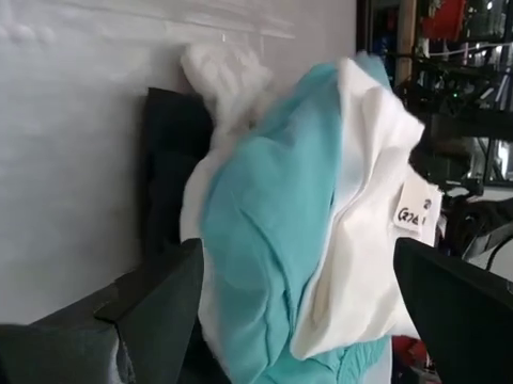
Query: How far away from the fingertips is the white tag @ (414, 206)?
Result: 19.0 cm
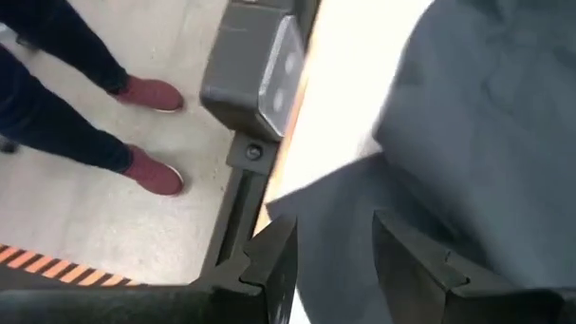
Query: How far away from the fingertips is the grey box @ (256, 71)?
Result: 6.5 cm
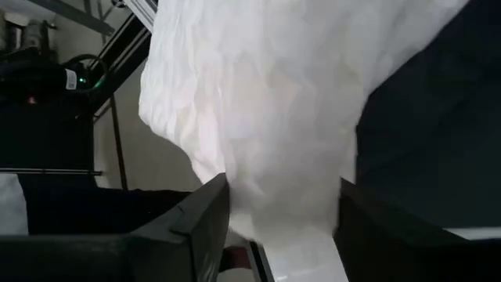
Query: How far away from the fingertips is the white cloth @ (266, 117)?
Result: 3.0 cm
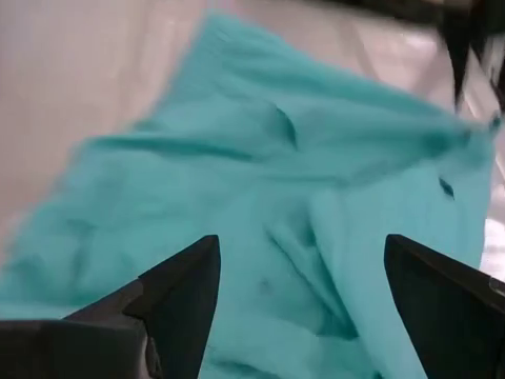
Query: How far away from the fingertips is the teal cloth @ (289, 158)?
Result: 26.6 cm
